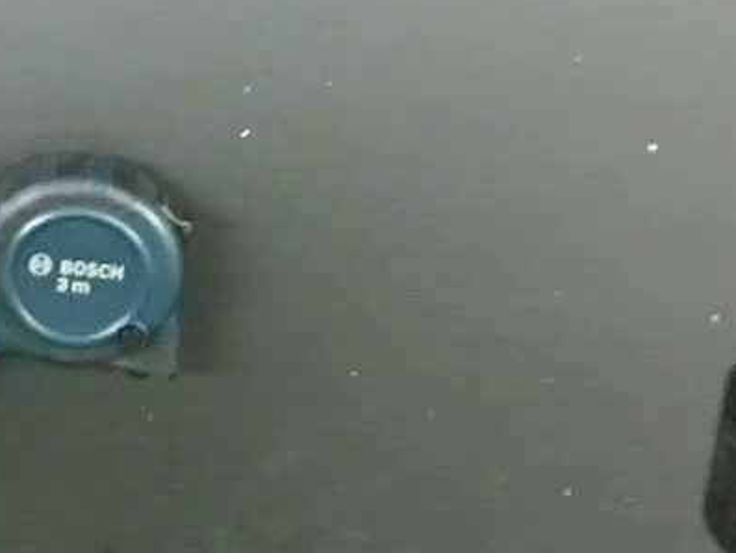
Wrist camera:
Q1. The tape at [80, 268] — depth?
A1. 37.9 centimeters

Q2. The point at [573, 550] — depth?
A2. 47.4 centimeters

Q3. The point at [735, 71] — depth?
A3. 43.1 centimeters

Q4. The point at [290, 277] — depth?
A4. 42.5 centimeters

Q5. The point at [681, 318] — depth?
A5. 45.3 centimeters

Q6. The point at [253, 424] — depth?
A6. 43.9 centimeters

